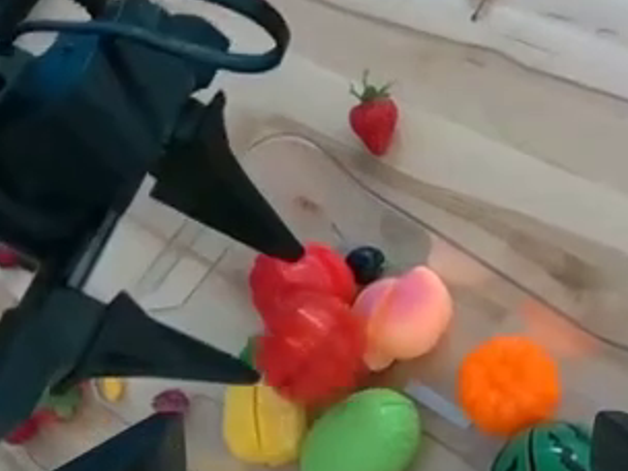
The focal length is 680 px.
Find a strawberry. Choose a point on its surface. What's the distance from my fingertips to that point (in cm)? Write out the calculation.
Where the fingertips would meet: at (410, 443), depth ≈ 10.9 cm
Strawberry: at (372, 118), depth ≈ 42.5 cm
Ahead = object depth - fingertip depth = 42.5 - 10.9 = 31.6 cm
Right of the fingertips ≈ 0.7 cm
Down from the fingertips ≈ -15.1 cm
Distance = √(ahead² + right² + down²) = √(31.6² + 0.7² + (-15.1)²) = 35.0 cm
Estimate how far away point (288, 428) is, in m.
0.365
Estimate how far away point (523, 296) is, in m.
0.385
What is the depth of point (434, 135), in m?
0.435
